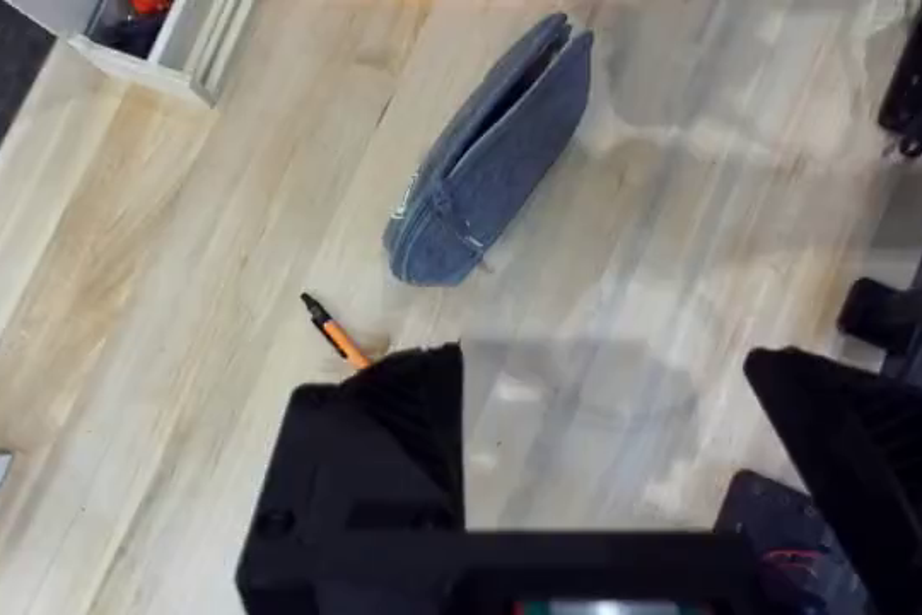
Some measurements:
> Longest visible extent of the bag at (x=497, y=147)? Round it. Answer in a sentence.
The longest measurement of the bag at (x=497, y=147) is around 8 inches.
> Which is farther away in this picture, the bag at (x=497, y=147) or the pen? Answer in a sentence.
Comparing how far the bag at (x=497, y=147) and the pen are from the camera, the farther is the pen.
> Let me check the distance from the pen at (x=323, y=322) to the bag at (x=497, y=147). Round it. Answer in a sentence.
The distance of the pen at (x=323, y=322) from the bag at (x=497, y=147) is about 8 inches.
